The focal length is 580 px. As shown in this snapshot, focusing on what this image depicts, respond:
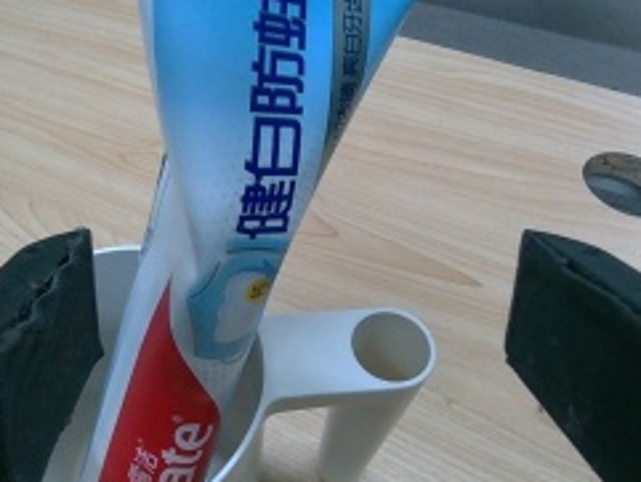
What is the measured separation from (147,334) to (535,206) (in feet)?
0.839

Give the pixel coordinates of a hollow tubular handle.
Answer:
(371, 374)

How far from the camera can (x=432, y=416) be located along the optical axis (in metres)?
0.239

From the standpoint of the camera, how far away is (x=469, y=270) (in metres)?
0.288

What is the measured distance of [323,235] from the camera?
11.52 inches

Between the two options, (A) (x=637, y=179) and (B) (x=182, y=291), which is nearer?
(B) (x=182, y=291)

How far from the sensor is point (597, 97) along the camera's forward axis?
0.384m

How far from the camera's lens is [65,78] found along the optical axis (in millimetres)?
352

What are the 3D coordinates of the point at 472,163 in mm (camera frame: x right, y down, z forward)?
(84, -43, 335)

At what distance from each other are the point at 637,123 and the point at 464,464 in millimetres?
250

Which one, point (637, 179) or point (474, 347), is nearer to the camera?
point (474, 347)

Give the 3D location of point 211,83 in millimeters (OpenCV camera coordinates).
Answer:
(-15, -21, 76)

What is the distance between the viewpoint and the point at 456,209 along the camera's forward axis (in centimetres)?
31.2

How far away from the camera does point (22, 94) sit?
339 mm

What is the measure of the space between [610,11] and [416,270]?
1651 millimetres

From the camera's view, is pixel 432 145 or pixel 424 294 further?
pixel 432 145

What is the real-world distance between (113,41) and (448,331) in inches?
11.50

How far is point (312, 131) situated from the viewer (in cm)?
8.4
